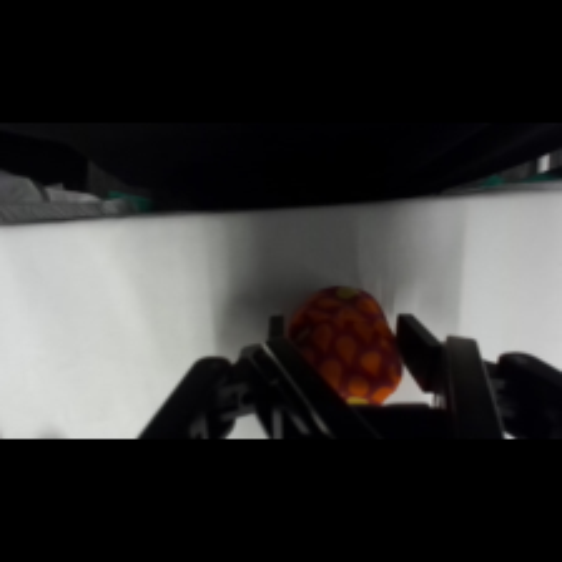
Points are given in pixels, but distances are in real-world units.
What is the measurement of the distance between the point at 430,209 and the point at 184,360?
6.76 inches

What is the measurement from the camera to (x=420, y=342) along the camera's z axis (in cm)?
12.6

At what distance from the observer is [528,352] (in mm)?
189

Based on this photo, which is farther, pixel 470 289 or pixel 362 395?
pixel 470 289

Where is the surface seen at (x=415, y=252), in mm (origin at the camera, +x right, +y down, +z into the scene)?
(78, -19, 179)

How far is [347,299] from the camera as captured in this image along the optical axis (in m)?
0.151

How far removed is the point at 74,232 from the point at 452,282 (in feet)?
0.733

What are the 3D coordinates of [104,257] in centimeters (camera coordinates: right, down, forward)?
(-10.3, -1.6, 17.6)

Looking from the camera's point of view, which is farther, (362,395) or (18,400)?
(18,400)

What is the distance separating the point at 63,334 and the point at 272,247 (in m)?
0.136

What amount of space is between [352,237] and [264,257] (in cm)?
5.3

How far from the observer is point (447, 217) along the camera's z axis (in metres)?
0.176

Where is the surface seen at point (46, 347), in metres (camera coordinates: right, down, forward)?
(-0.143, 0.038, 0.184)

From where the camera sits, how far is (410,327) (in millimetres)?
136

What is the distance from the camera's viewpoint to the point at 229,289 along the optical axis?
0.592 feet

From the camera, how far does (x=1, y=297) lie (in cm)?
17.9

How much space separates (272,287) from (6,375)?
0.564ft

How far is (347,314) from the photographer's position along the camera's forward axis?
145 millimetres

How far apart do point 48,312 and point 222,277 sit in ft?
0.346

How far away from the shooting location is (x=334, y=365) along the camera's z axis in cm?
13.8

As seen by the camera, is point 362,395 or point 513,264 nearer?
point 362,395
